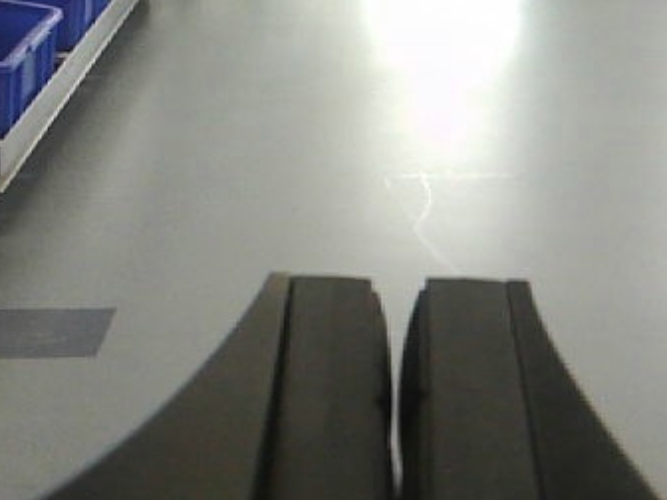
Question: For this image, is the camera closer to the surface at (531, 179) or not, when compared with the surface at (96, 82)?
Answer: Yes.

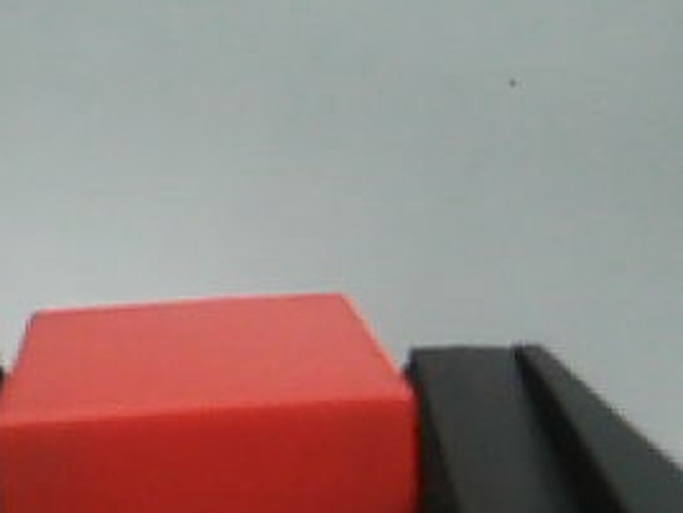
Question: For this image, is the camera closer to the surface at (87, 399) or not, when compared with the surface at (518, 136)?
Answer: Yes.

